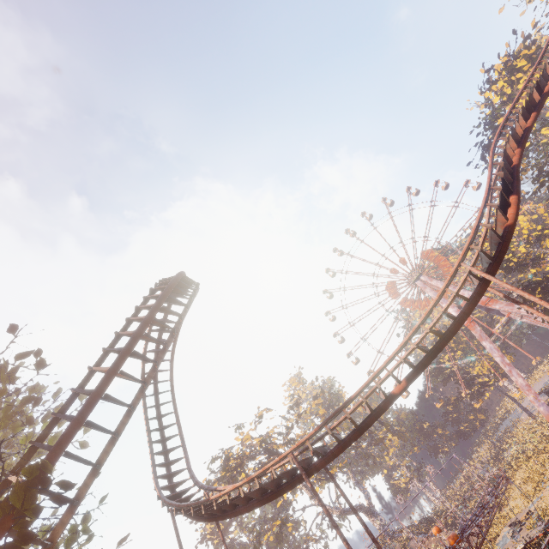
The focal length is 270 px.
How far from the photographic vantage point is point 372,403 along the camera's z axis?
72062mm

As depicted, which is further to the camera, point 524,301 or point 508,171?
point 524,301

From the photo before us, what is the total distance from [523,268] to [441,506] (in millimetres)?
54831

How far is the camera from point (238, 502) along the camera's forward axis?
12.1 m

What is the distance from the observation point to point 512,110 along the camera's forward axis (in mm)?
15344

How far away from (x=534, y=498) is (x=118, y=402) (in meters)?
37.8

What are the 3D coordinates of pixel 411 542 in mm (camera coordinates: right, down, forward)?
(18302, 35858, 36719)

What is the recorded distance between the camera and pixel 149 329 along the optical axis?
20562 millimetres

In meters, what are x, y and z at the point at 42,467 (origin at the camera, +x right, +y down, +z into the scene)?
(-5.74, 4.78, 6.79)

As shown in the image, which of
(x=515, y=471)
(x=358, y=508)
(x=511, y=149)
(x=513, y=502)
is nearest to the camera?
(x=511, y=149)

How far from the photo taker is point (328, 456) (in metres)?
11.2

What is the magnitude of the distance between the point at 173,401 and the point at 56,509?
1160 cm

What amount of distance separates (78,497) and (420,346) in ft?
42.5

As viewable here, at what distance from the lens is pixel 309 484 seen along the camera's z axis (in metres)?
10.2

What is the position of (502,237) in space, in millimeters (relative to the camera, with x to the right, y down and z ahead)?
(9042, -1482, 10898)

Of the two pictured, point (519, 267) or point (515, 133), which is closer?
point (515, 133)

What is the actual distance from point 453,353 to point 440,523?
144ft

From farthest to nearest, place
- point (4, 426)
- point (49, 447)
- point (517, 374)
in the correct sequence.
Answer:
point (517, 374)
point (4, 426)
point (49, 447)

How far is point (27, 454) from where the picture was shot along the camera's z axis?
8.61m

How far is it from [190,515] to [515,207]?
20.5 meters

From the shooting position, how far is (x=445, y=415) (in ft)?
194

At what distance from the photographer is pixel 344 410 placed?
11.0 meters
